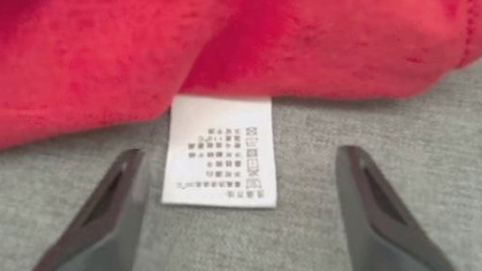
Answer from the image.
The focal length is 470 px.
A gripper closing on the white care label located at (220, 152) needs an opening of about 2.6 cm.
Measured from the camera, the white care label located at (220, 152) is 11.5 cm away.
